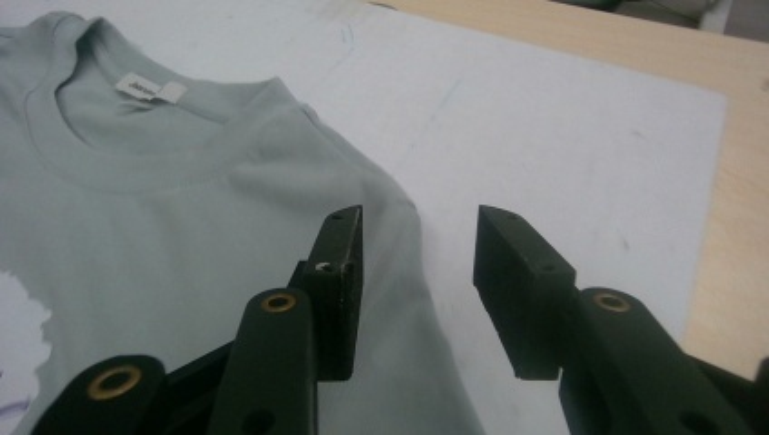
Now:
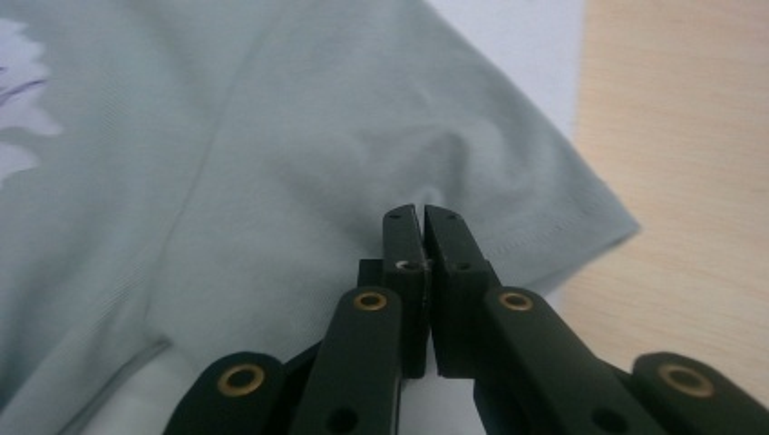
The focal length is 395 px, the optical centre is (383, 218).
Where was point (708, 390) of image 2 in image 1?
on the gripper
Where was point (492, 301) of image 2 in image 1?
on the gripper
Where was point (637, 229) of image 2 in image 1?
out of view
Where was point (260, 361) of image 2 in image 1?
on the gripper
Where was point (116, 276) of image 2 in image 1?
out of view
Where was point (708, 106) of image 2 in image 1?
out of view
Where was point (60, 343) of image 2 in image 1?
out of view
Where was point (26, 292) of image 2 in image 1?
out of view
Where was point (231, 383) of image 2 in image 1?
on the gripper
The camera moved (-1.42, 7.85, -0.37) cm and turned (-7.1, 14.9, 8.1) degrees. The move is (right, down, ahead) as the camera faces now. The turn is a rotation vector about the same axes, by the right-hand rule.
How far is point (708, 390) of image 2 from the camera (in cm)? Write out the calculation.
In image 1: it moves with the camera, so can't triangulate
Estimated depth ≈ 5.4 cm
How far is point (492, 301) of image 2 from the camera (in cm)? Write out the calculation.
In image 1: it moves with the camera, so can't triangulate
Estimated depth ≈ 7.1 cm
